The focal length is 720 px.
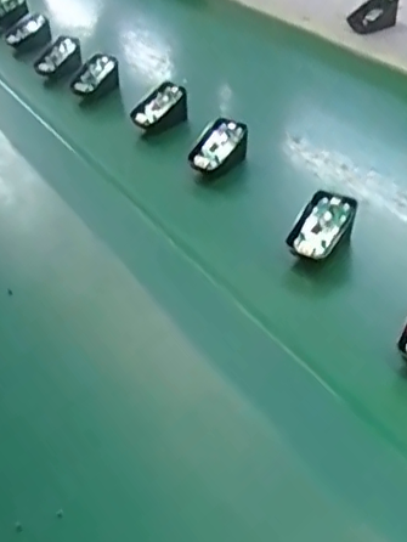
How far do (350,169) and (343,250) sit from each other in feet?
0.446

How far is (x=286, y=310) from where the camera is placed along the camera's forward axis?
60.5cm

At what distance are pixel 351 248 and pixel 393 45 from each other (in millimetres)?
490

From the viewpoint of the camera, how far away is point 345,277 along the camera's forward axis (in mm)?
615

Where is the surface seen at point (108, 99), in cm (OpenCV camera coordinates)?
(-12.6, -22.9, 95.8)

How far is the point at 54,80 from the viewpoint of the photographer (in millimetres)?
1008

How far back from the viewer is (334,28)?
1004 mm

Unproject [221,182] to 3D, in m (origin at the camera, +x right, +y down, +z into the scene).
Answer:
(0.020, -0.095, 0.771)

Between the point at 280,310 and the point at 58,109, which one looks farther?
the point at 58,109

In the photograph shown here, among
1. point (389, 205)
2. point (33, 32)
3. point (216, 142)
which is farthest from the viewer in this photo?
point (33, 32)

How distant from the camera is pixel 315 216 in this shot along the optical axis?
633 mm

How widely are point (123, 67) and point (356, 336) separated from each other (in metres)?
0.549

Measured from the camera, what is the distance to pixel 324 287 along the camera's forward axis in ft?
2.016

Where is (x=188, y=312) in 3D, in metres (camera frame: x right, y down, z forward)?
(-0.011, 0.033, 0.558)

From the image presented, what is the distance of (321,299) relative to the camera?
605mm

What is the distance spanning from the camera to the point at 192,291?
560 millimetres

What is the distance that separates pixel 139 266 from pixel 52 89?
19.83 inches

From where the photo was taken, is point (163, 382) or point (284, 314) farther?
point (284, 314)

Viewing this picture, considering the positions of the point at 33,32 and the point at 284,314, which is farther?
the point at 33,32

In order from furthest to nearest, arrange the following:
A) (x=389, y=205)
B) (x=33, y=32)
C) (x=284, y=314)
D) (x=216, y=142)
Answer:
(x=33, y=32) > (x=216, y=142) > (x=389, y=205) > (x=284, y=314)

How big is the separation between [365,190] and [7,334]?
1.196 feet

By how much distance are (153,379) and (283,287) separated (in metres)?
0.147

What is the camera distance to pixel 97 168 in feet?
3.307
